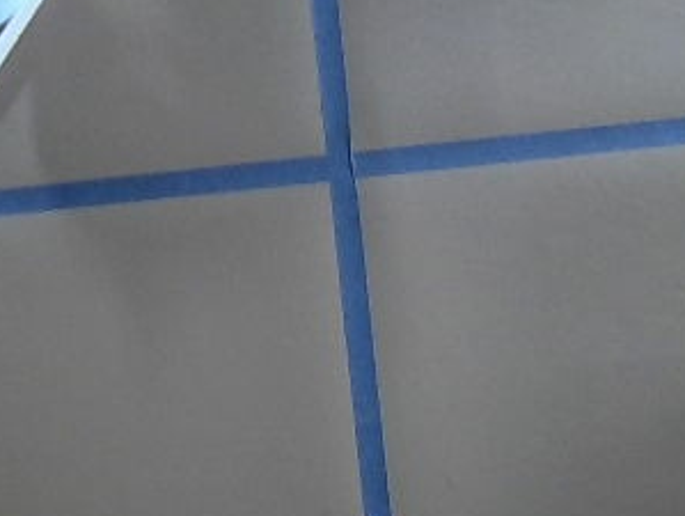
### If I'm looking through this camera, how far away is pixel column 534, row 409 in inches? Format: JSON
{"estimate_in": 15.7}

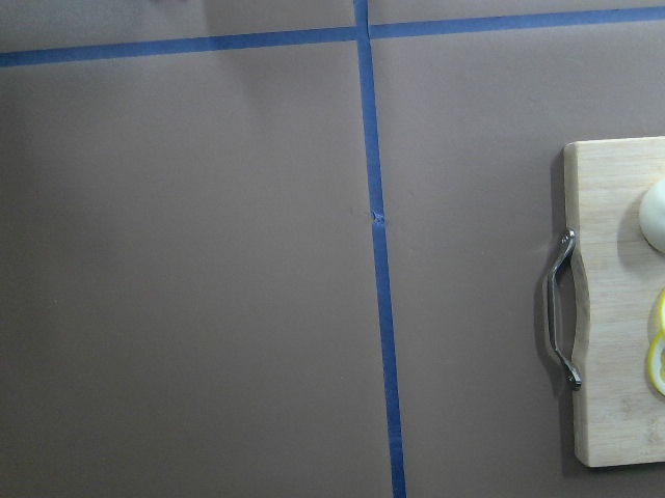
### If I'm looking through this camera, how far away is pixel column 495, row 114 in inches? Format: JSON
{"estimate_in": 13.9}

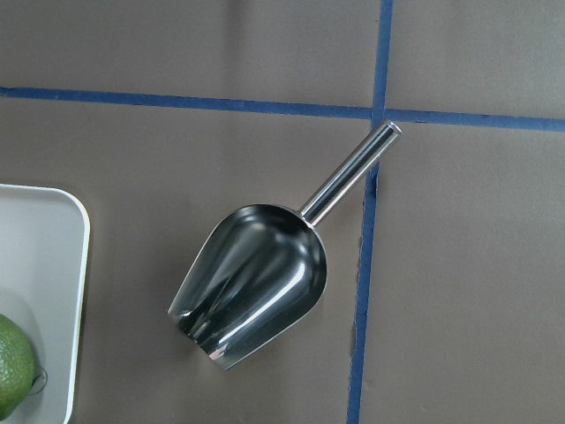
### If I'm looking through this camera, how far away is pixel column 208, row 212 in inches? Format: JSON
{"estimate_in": 14.2}

